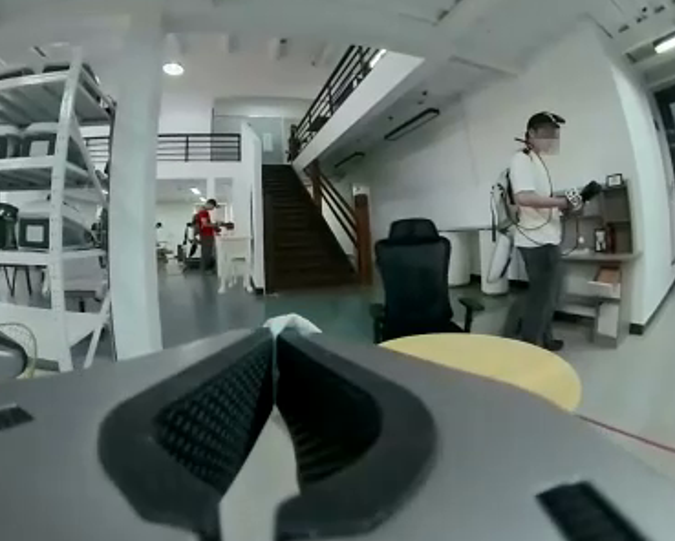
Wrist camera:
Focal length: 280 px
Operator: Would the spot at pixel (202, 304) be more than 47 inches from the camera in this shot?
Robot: yep
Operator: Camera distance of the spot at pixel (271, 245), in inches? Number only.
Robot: 136.4
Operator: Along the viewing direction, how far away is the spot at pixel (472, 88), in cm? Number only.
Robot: 297.1
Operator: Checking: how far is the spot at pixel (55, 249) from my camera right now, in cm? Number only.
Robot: 76.6
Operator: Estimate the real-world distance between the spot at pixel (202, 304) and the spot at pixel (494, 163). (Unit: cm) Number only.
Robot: 377.1
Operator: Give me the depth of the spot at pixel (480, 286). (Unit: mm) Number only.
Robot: 3411
